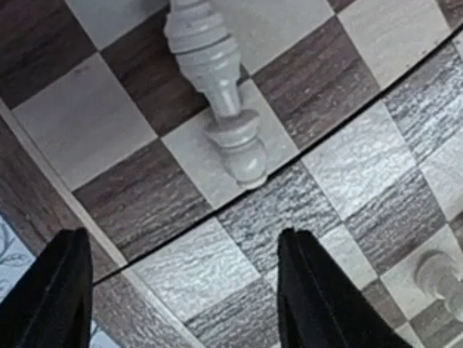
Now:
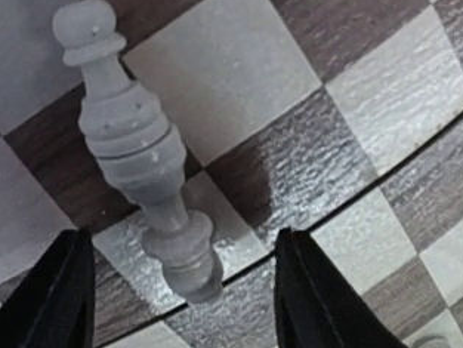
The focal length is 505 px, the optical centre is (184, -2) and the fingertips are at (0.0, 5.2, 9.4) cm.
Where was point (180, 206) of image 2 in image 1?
[236, 97]
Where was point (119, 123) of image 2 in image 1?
[195, 26]
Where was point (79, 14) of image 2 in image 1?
out of view
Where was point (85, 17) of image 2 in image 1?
out of view
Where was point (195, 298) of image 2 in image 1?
[245, 185]
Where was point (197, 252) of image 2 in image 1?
[248, 135]
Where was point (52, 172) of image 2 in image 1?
[135, 80]
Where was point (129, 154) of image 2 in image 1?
[201, 48]
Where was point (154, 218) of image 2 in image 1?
[216, 104]
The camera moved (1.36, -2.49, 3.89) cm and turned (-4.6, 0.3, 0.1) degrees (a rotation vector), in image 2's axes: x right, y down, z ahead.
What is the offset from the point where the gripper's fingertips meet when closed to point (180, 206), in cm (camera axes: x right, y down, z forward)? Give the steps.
Same point in image 1: (236, 97)
Lens distortion: large, but it mostly cancels out here
Corrected for the turn = (236, 97) rotated by (4.6, -0.3, -0.1) degrees = (233, 55)
Parallax in y = 55 - 206 = -151 px
Pixels from centre = 55 - (-2) = 57 px
Depth = (focal length × move down - pixels from centre × move ahead) / parallax = (505 × (-2.49) - 57 × 3.89) / (-151) = (-1257.45 - 221.73) / (-151) = -1479.18 / (-151) = 9.8 cm
Right of the camera ≈ -0.1 cm
Down from the camera ≈ 4.3 cm
Offset = (right, down, depth) - fingertips = (-0.1, 4.3, 9.8) - (0.0, 5.2, 9.4) = (-0.1, -0.9, 0.4) cm
Would closing now pinch that exact spot? maybe
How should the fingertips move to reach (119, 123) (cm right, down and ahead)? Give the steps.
Same point in image 1: (195, 26)
Lens distortion: small
Corrected for the turn = (195, 26) rotated by (4.6, -0.3, -0.1) degrees = (192, -15)
Parallax in y = -15 - 123 = -138 px
Pixels from centre = -15 - (-2) = -13 px
Depth = (focal length × move down - pixels from centre × move ahead) / parallax = (505 × (-2.49) - (-13) × 3.89) / (-138) = (-1257.45 - (-50.57)) / (-138) = -1206.88 / (-138) = 8.7 cm
Right of the camera = (x - centre x) × depth / focal length = (119 - 184) × 8.7 / 505 = -1.1 cm
Down from the camera = (y - centre y) × depth / focal length = (123 - (-2)) × 8.7 / 505 = 2.2 cm
Offset = (right, down, depth) - fingertips = (-1.1, 2.2, 8.7) - (0.0, 5.2, 9.4) = (-1.1, -3.0, -0.7) cm
Would closing now pinch that exact spot? no
